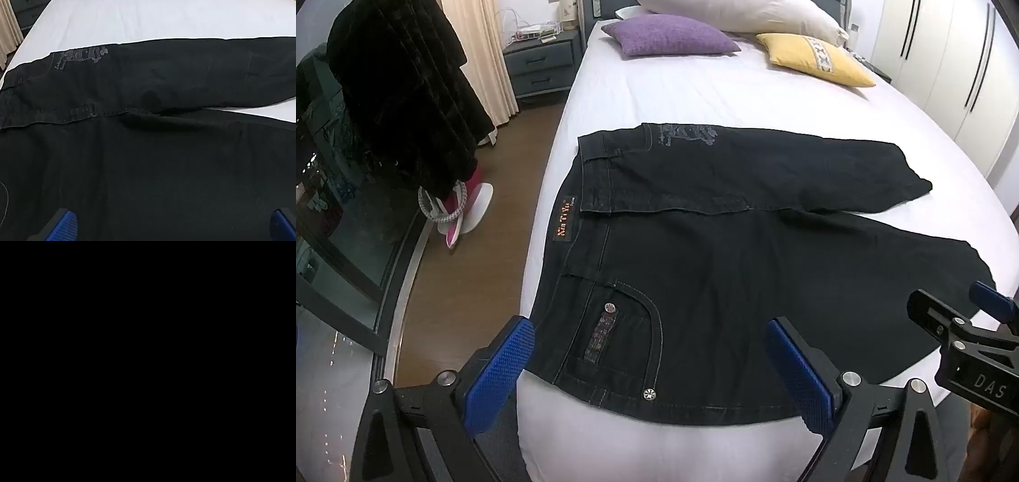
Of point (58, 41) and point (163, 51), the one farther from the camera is point (58, 41).
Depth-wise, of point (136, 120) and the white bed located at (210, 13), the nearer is point (136, 120).
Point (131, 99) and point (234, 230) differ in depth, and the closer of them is point (234, 230).
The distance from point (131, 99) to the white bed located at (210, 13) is 38.8 cm.
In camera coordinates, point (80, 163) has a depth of 27.9 cm.
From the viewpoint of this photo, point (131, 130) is 30.9 cm away.
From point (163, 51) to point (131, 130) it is 19.3 cm.
